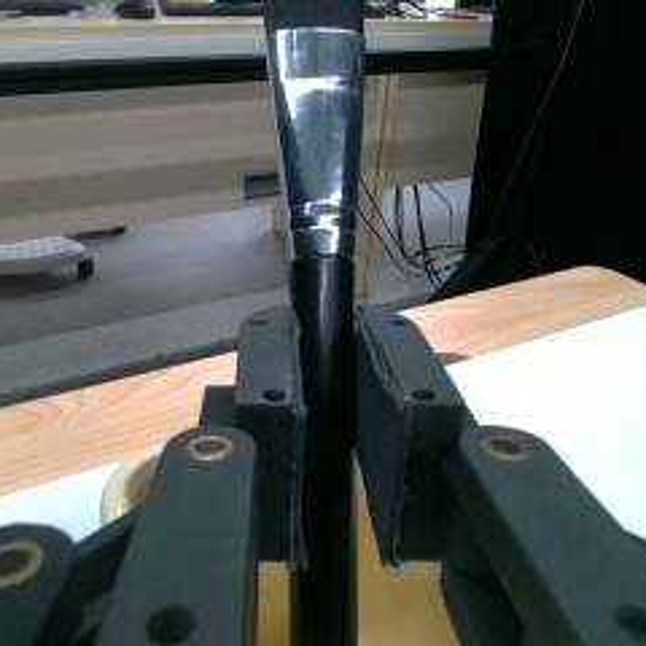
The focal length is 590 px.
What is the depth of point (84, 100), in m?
1.194
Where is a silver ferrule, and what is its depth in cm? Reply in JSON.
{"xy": [316, 52], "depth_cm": 9.5}
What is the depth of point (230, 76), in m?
0.949
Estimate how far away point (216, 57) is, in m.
0.933
